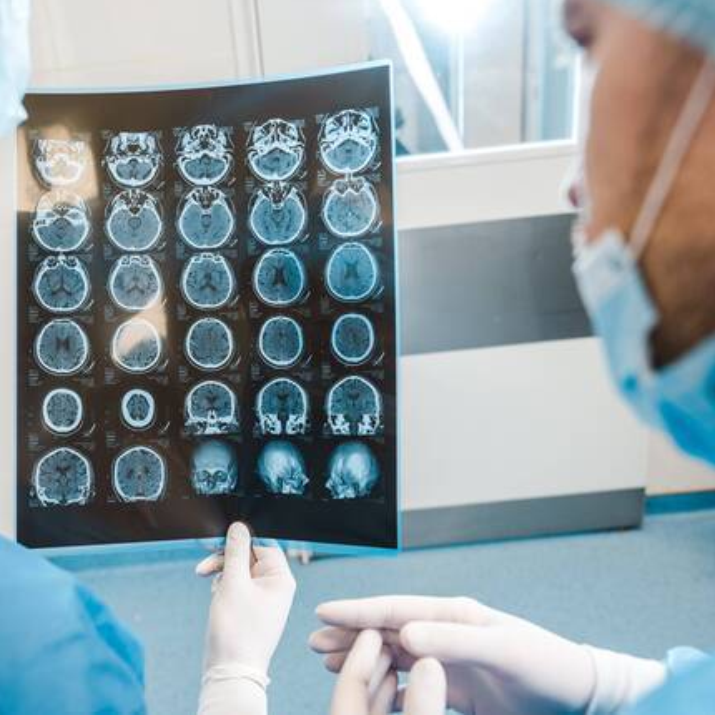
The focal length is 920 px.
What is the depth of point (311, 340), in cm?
83.3
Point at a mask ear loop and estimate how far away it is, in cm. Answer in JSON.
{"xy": [675, 153], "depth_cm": 49.1}
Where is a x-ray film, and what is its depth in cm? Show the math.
Position in the image: (210, 313)
Endpoints: (193, 539), (223, 87)
Apparent size = √((223 - 193)² + (539 - 87)²) = 453 px
Real size ≈ 41.4 cm
Distance = focal length · real size / apparent size = 920 · 41.4 / 453 = 84.1 cm
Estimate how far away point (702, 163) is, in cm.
48.5
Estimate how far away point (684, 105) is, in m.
0.48
